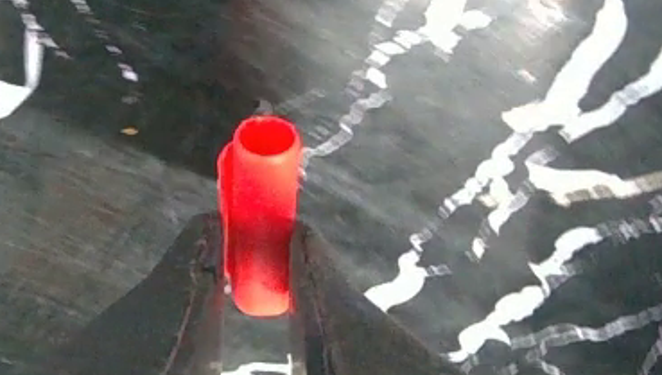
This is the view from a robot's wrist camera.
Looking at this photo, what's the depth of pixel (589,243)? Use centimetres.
It's roughly 18.6 centimetres from the lens.

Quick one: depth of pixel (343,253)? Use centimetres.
That's 18.1 centimetres.

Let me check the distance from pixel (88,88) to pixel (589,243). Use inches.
That's roughly 4.7 inches.

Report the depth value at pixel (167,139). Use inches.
Around 5.9 inches.

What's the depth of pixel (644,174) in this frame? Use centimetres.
About 17.0 centimetres from the camera.

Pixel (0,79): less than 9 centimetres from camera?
no

